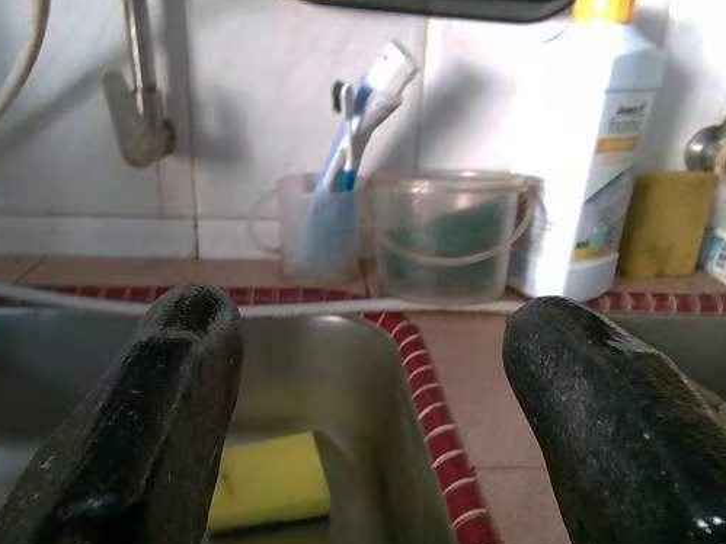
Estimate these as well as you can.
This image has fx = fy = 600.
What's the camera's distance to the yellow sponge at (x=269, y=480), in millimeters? 444 mm
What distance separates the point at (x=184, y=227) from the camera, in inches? 19.8 in
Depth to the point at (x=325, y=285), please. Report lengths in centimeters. 46.6 cm
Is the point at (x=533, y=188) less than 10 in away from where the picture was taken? Nope
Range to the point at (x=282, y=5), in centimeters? 44.4 cm
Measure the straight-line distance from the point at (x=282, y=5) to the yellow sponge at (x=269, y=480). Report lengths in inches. 14.4 in
